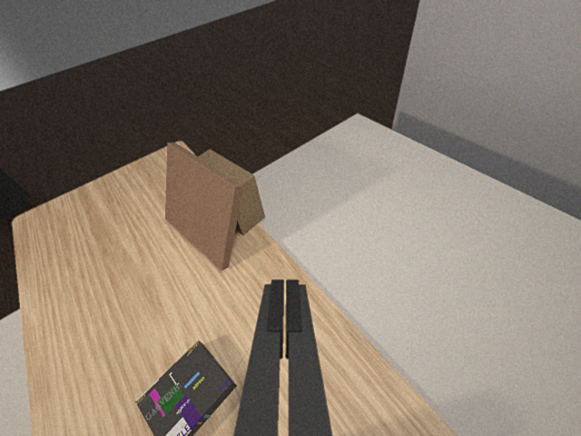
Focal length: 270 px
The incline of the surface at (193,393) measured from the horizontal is 0°.
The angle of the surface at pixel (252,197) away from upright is 0°.
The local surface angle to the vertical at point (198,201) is 29°.
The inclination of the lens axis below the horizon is 51°.
